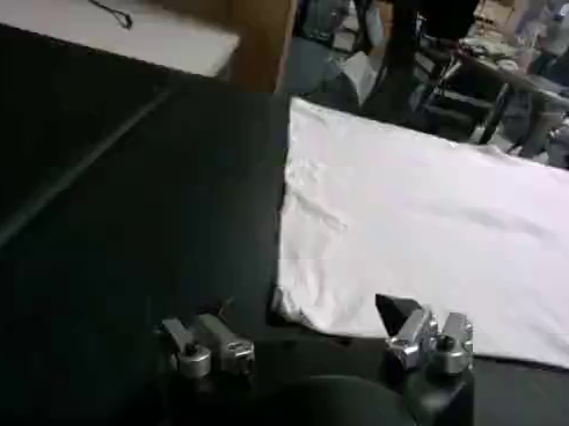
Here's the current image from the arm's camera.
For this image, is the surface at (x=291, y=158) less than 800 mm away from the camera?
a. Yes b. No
a.
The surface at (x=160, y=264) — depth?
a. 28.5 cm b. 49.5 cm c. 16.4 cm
a.
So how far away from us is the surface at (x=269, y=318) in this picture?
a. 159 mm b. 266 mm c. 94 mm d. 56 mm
b.
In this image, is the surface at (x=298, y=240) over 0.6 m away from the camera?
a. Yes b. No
b.
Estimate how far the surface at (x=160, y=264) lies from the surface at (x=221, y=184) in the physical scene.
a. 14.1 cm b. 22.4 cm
a.
